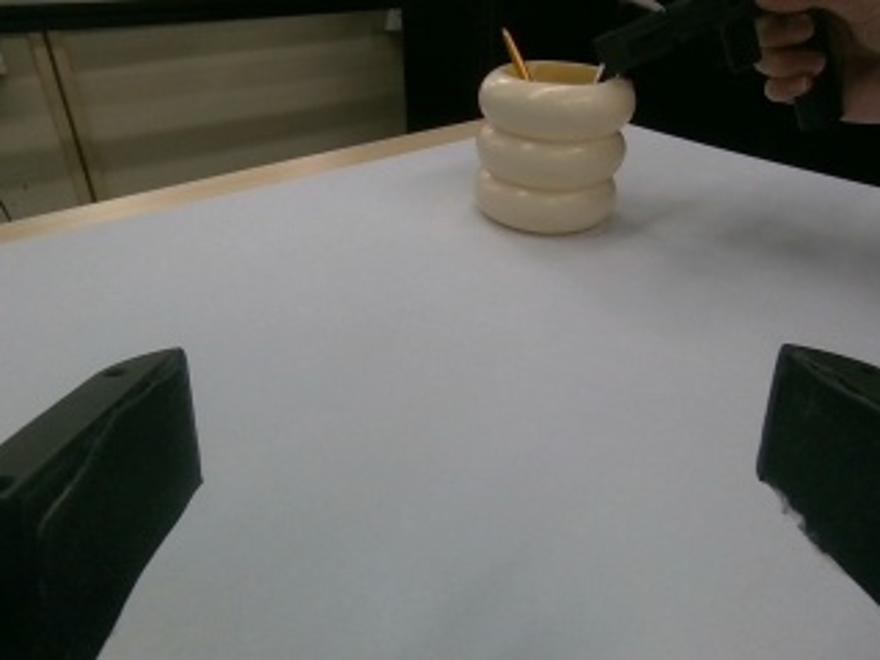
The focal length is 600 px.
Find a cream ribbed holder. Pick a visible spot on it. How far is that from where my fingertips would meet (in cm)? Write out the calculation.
Where the fingertips would meet: at (468, 370), depth ≈ 11.4 cm
Cream ribbed holder: at (554, 152), depth ≈ 38.1 cm
Forward = object depth − fingertip depth = 38.1 − 11.4 = 26.7 cm
Right of the fingertips ≈ 7.7 cm
Down from the fingertips ≈ -12.1 cm
Total distance = √(forward² + right² + down²) = √(26.7² + 7.7² + (-12.1)²) = 30.3 cm
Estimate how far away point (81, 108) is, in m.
1.34
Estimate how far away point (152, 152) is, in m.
1.48
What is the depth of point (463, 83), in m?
1.41
